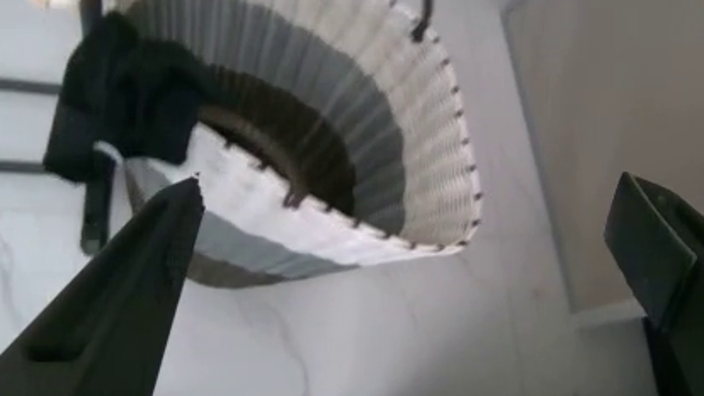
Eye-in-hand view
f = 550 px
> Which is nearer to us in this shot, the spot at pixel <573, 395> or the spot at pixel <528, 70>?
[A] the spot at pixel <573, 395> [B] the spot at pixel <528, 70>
[A] the spot at pixel <573, 395>
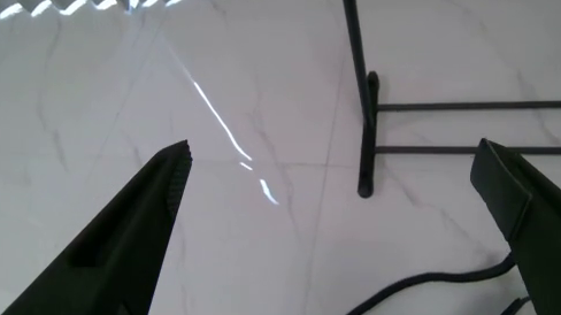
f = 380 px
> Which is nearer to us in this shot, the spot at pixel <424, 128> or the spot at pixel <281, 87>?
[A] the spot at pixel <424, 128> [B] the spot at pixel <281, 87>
[A] the spot at pixel <424, 128>
